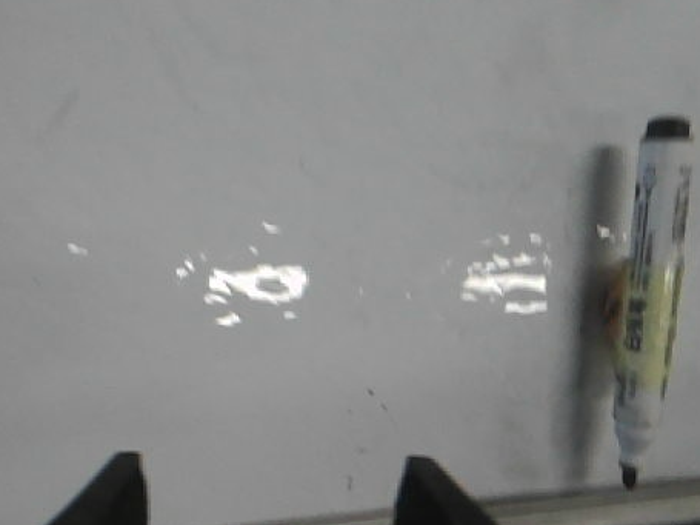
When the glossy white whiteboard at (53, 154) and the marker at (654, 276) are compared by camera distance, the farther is the marker.
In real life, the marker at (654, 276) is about 0.128 m long.
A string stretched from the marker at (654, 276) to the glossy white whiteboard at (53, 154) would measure 0.191 m.
